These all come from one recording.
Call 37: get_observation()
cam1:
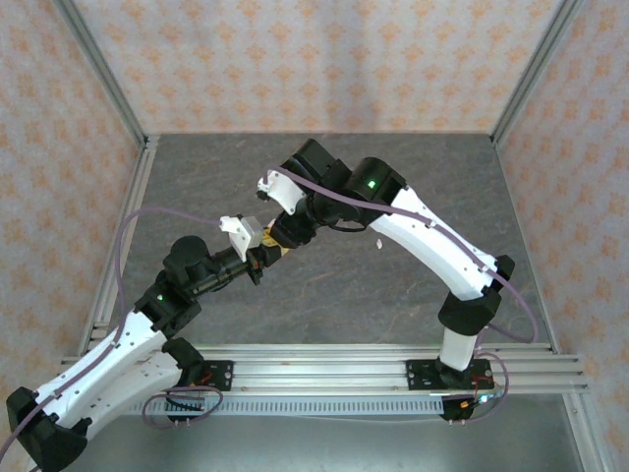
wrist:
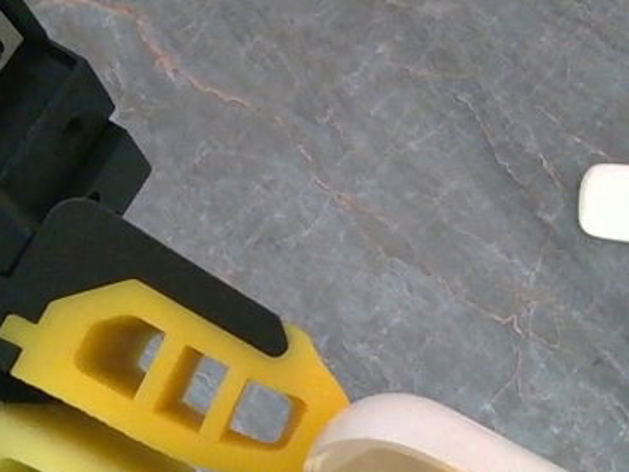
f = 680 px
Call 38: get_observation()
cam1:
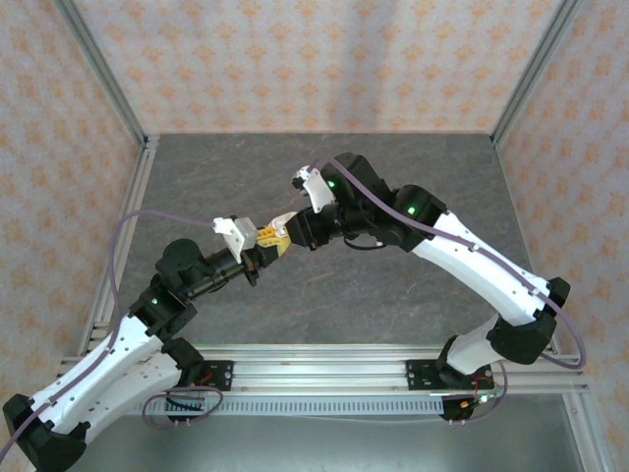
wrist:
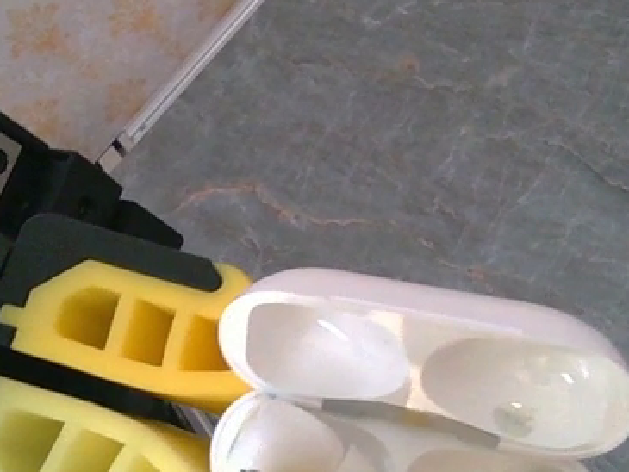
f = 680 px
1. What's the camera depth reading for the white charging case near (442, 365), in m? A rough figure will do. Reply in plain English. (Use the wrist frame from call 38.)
The camera sees the white charging case near (442, 365) at a depth of 0.10 m.
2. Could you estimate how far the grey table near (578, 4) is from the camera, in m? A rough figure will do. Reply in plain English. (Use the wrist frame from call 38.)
The depth of the grey table near (578, 4) is 0.47 m.
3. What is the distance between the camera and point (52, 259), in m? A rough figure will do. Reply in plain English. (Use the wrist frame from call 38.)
In camera coordinates, point (52, 259) has a depth of 0.13 m.
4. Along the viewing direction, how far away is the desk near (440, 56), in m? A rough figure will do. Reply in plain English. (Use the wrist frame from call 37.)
The camera is separated from the desk near (440, 56) by 0.44 m.
